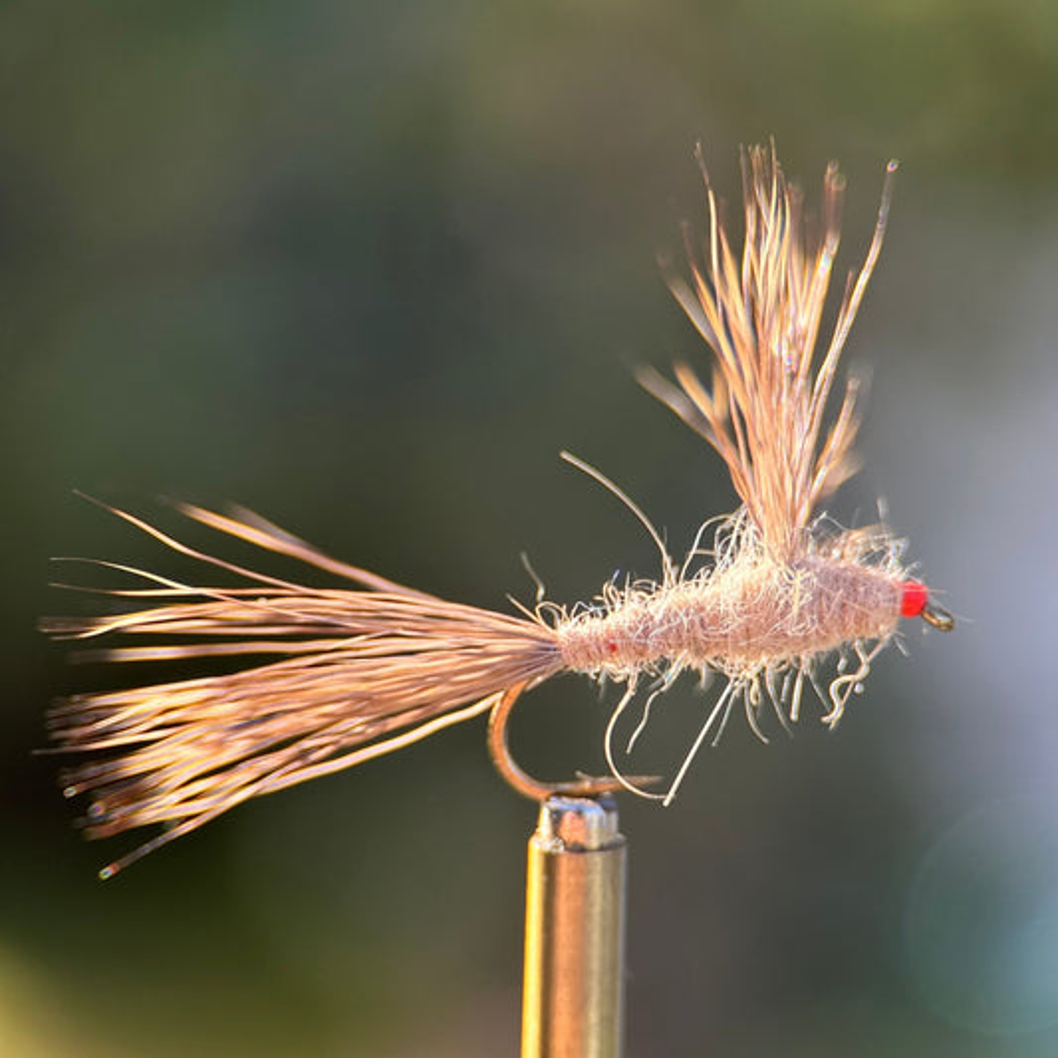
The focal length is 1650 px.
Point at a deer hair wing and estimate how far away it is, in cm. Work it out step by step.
Location: (773, 350)
Endpoints: (773, 147), (773, 552)
Size in the image = 552 - 147 = 405 px
Physical size ≈ 1.1 cm
Distance from the camera = focal length * physical size / size in the image = 1650 * 1.1 / 405 = 4.5 cm
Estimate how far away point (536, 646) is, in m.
0.045
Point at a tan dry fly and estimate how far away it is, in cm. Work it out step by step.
Location: (475, 656)
Endpoints: (70, 791), (856, 425)
Size in the image = sqrt((856 - 70)^2 + (791 - 425)^2) = 867 px
Physical size ≈ 2.4 cm
Distance from the camera = focal length * physical size / size in the image = 1650 * 2.4 / 867 = 4.6 cm
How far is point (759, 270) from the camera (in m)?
0.045
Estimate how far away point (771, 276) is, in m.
0.045
